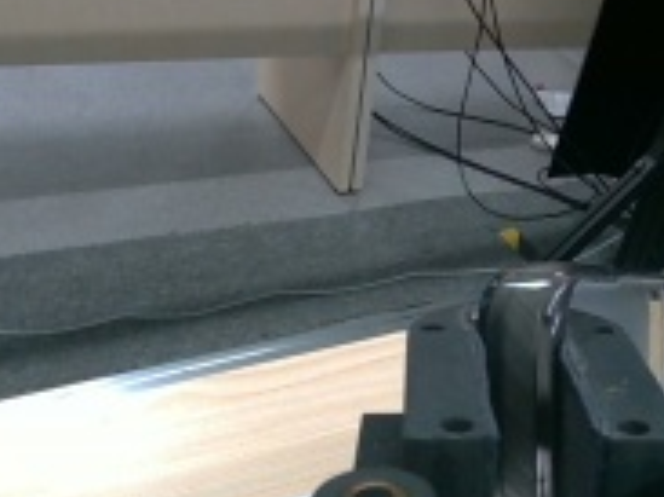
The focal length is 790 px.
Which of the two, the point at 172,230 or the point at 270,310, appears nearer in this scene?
the point at 270,310

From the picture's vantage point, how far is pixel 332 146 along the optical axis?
1.82 m

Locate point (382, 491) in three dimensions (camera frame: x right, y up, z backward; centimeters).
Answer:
(0.5, -2.3, -7.3)

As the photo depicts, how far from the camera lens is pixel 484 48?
1699 millimetres

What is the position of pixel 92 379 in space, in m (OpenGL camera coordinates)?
(-0.376, -0.211, -1.305)

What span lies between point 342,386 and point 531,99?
1.73 meters

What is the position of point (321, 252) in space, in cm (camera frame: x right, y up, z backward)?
(-1.7, -0.9, -164.1)

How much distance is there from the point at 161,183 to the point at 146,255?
0.897ft

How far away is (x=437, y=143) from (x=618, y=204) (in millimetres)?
692

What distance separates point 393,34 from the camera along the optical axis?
164.7cm

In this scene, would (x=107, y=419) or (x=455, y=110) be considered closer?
(x=107, y=419)

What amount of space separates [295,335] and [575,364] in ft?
4.45

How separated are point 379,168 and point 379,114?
0.971 ft

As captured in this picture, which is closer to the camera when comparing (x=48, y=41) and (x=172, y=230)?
(x=48, y=41)

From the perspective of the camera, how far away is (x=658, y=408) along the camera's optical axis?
77mm

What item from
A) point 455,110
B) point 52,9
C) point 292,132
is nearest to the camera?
point 52,9

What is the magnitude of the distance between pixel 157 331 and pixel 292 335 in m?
0.23

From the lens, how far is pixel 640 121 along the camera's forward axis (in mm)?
1473

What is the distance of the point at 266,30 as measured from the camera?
1.57 meters

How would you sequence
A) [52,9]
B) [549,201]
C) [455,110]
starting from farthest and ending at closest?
[455,110]
[549,201]
[52,9]

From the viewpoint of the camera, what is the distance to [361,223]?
174.1cm

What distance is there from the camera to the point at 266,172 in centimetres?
189.2

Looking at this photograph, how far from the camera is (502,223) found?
1787 millimetres
